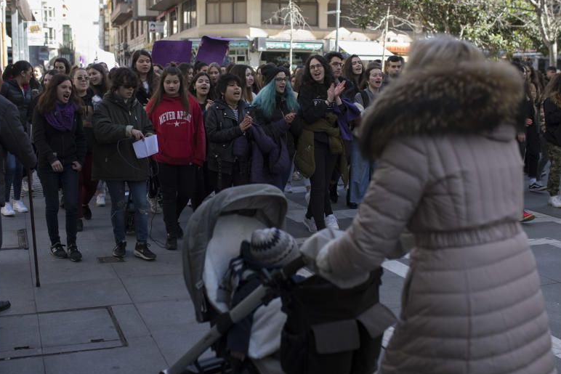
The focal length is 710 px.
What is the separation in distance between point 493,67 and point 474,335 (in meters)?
0.95

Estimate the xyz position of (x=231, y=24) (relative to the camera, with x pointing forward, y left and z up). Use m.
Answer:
(48.58, 3.36, 11.17)

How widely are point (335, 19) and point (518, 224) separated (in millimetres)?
49224

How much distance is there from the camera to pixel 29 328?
17.6ft

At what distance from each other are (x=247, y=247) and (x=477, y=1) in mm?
28916

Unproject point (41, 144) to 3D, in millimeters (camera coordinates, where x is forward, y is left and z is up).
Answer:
(7236, 2425, 436)

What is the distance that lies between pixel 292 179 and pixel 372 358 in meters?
9.76

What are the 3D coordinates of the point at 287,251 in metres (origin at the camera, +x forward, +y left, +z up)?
(3.41, -0.03, -0.31)

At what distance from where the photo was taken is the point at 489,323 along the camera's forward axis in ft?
8.23

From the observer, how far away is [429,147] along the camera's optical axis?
8.07 ft

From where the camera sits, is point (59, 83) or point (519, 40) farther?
point (519, 40)

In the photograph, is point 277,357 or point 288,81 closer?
point 277,357

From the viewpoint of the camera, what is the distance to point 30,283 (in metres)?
6.53

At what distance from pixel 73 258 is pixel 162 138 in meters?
1.53

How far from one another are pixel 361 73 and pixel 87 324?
21.5ft

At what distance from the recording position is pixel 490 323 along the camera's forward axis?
8.23 ft

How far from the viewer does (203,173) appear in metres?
8.38

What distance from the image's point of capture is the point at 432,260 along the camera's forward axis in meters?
2.54

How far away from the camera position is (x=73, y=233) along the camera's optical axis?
733 centimetres

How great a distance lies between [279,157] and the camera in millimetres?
7670

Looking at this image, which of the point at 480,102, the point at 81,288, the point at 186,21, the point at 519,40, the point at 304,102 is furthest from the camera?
the point at 186,21

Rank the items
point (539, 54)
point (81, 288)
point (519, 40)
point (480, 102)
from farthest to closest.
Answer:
1. point (539, 54)
2. point (519, 40)
3. point (81, 288)
4. point (480, 102)

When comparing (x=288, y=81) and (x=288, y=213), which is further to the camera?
(x=288, y=213)
